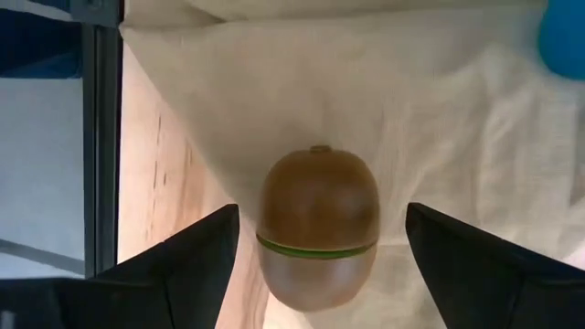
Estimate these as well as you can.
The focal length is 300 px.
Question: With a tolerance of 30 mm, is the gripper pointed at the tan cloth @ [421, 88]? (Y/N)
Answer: N

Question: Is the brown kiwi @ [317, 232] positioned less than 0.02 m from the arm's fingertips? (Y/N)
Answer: Y

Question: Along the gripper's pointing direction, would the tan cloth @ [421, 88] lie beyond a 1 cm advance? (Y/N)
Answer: Y

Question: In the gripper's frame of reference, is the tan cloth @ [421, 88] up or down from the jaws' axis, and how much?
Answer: up 44 mm

